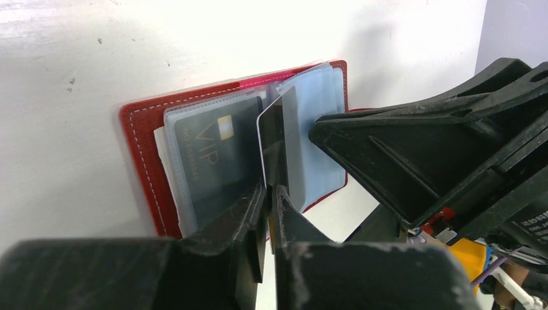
The straight-line distance between the gripper tips and the dark red card holder at (139, 148) is 6.6 centimeters.
With respect to the gripper tips, the lateral displacement of the dark credit card at (273, 135) is 0.2 centimeters to the right.
The left/right gap between the gripper fingers and the black VIP card at (216, 155) measures 2.5 centimeters to the left.
From the lens, the dark credit card at (273, 135) is about 15.3 centimeters away.
